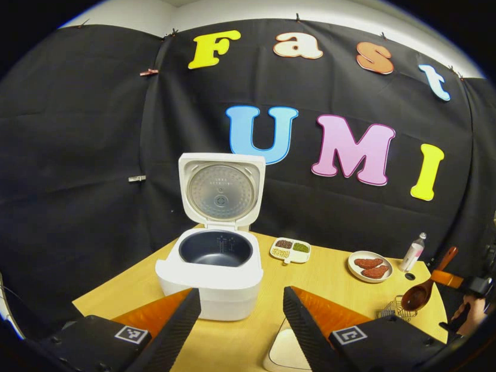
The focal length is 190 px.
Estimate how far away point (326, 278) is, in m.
0.540
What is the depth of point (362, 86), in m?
0.546
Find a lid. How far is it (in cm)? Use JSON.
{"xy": [221, 176], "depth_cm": 50.8}
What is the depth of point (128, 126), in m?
0.822
